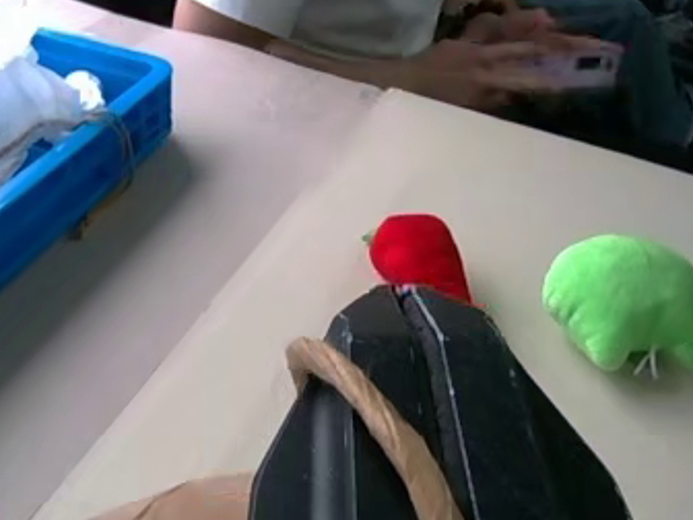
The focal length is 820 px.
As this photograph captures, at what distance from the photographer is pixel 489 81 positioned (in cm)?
84.9

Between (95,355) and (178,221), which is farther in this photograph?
(178,221)

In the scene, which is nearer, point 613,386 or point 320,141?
point 613,386

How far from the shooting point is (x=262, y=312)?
461 mm

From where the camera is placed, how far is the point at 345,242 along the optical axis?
1.707 feet

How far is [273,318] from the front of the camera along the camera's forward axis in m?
0.46

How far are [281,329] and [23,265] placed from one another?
5.97 inches

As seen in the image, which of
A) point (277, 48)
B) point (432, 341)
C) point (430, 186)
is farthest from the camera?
point (277, 48)

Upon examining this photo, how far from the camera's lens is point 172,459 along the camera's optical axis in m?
0.37

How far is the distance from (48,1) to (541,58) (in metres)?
0.50

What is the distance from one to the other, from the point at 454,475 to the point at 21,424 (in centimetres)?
36.1

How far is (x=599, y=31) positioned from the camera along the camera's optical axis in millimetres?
1185

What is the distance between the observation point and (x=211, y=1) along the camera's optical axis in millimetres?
743

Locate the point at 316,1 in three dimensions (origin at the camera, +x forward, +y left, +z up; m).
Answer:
(0.840, 0.030, 0.267)

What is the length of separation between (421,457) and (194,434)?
34.2 centimetres

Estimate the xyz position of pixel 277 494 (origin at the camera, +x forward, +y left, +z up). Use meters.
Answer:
(0.062, 0.005, -0.018)

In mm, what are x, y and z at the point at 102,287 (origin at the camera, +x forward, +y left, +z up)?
(462, 139, -16)

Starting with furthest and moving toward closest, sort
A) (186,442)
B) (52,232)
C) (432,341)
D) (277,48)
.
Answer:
(277,48)
(52,232)
(186,442)
(432,341)

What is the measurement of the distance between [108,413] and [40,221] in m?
0.13

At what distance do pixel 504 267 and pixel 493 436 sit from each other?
1.513 feet

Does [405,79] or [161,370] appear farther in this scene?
[405,79]

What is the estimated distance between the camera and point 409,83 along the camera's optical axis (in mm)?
847

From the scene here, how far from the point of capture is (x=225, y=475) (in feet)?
1.19
